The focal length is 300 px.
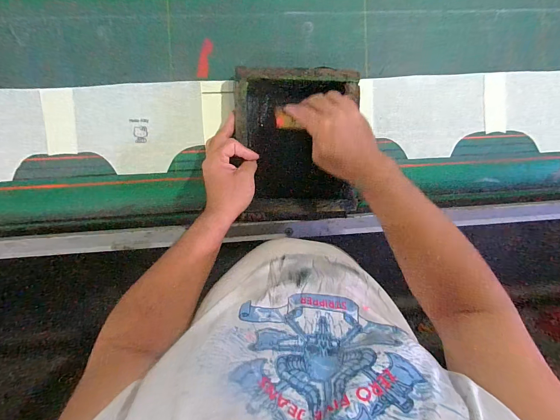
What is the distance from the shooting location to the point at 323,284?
36.5cm

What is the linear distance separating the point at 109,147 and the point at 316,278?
420mm

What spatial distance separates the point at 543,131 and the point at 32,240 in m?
0.999

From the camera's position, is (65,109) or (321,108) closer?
(321,108)

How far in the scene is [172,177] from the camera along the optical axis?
1.751 feet

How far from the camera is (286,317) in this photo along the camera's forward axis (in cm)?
33.4

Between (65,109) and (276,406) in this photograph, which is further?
(65,109)

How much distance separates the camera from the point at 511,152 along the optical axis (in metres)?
0.579

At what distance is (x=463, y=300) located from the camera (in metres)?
0.365

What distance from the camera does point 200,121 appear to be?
0.529m

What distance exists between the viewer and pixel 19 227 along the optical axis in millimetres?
543

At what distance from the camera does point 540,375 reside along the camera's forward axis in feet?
0.980

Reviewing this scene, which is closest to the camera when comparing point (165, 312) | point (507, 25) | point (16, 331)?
point (165, 312)

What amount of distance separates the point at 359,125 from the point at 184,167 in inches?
12.12

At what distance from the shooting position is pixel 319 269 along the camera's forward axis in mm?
389

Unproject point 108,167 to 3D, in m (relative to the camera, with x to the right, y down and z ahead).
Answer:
(-0.299, -0.073, 0.520)

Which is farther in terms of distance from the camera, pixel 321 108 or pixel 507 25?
pixel 507 25

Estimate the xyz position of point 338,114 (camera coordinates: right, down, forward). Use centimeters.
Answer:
(8.3, -13.5, 42.3)

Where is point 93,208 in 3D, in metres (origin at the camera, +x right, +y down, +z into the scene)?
(-0.337, -0.002, 0.538)

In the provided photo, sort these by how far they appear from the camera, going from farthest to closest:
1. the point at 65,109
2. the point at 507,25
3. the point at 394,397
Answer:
the point at 507,25
the point at 65,109
the point at 394,397

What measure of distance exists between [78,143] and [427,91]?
637 mm

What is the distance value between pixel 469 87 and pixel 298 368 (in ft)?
1.928

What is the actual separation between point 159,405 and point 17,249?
510mm
